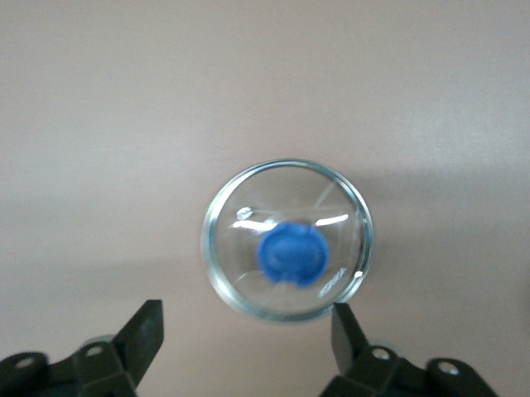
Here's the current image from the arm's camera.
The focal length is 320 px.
To bring the fingertips to the lid, the gripper must move 1.1 inches to the right, 1.0 inches up and 4.7 inches forward.
Centering the tool tip on the blue knob calls for a sideways translation of 1.3 inches to the right.
The remaining forward travel before the fingers are even with the blue knob is 4.6 inches.
